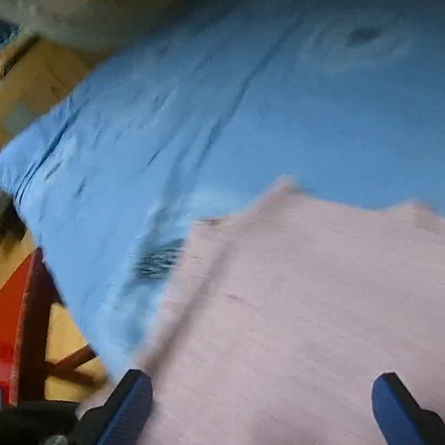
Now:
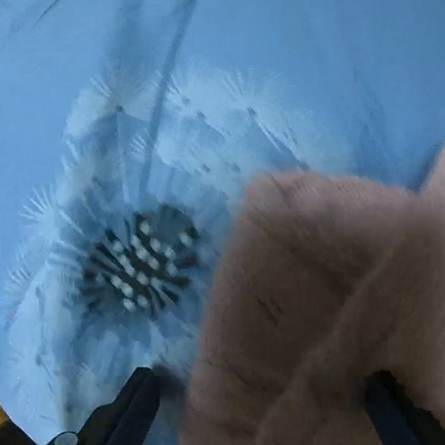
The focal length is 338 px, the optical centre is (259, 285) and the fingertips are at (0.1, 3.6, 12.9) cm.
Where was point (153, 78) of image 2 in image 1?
[181, 196]
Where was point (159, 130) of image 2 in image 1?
[180, 214]
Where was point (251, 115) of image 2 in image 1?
[214, 201]
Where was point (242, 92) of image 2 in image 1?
[214, 194]
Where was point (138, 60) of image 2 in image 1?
[175, 190]
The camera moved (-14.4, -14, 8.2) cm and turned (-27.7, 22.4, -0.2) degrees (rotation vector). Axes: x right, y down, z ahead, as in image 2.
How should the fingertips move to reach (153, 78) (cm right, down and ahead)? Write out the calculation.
Same point in image 1: (181, 196)
Lens distortion: significant, but it mostly cancels in the depth
Without the rotation = (181, 196) rotated by (27.7, -22.4, 0.2) degrees = (-49, -85)
Parallax in x = -49 - 153 = -202 px
Pixels from centre = -49 - 259 = -308 px
Depth = (focal length * move right - pixels from centre * move ahead) / parallax = (338 * (-14.4) - (-308) * 8.2) / (-202) = (-4867.2 - (-2525.6)) / (-202) = -2341.6 / (-202) = 11.6 cm
Right of the camera ≈ -4.4 cm
Down from the camera ≈ -8.6 cm
From the fingertips = (right, down, depth) - fingertips = (-4.4, -8.6, 11.6) - (0.1, 3.6, 12.9) = (-4.5, -12.2, -1.3) cm
Between the fingers? no
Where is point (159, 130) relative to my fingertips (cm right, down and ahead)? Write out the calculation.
Same point in image 1: (180, 214)
Lens distortion: significant, but it mostly cancels in the depth
Without the rotation = (180, 214) rotated by (27.7, -22.4, 0.2) degrees = (-42, -46)
Parallax in x = -42 - 159 = -201 px
Pixels from centre = -42 - 259 = -301 px
Depth = (focal length * move right - pixels from centre * move ahead) / parallax = (338 * (-14.4) - (-301) * 8.2) / (-201) = (-4867.2 - (-2468.2)) / (-201) = -2399 / (-201) = 11.9 cm
Right of the camera ≈ -4.0 cm
Down from the camera ≈ -6.1 cm
From the fingertips = (right, down, depth) - fingertips = (-4.0, -6.1, 11.9) - (0.1, 3.6, 12.9) = (-4.1, -9.7, -1.0) cm
Between the fingers? no
